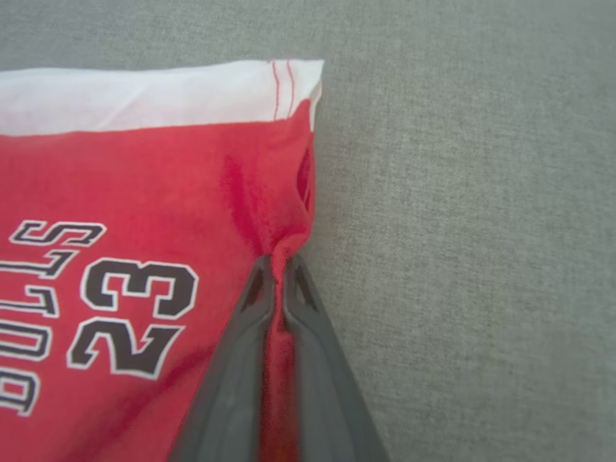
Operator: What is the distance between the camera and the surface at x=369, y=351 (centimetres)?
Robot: 9.2 cm
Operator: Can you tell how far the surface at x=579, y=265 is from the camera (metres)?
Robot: 0.101 m
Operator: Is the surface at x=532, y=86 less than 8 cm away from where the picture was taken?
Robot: nope
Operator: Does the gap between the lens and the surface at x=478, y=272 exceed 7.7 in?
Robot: nope
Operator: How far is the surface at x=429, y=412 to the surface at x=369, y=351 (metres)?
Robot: 0.024 m
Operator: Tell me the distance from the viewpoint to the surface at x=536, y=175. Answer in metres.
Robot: 0.110 m
